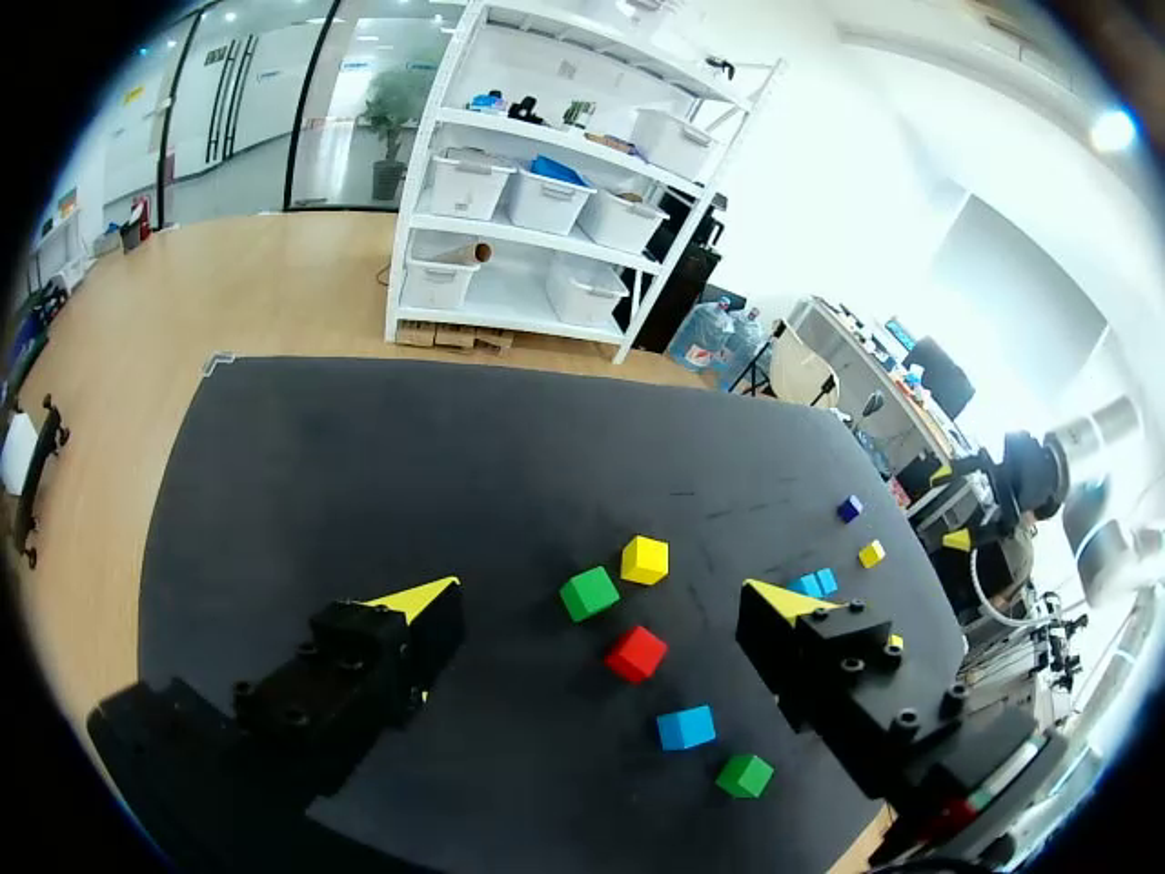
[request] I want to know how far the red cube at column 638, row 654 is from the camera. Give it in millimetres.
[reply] 246 millimetres.
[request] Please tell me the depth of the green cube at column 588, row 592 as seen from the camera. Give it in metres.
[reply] 0.265 metres.
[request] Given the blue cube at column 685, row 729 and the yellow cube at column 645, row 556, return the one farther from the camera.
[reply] The yellow cube.
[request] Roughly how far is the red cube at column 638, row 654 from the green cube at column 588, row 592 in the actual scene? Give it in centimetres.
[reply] 5.9 centimetres.
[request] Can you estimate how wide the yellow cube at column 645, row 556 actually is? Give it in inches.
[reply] 1.5 inches.
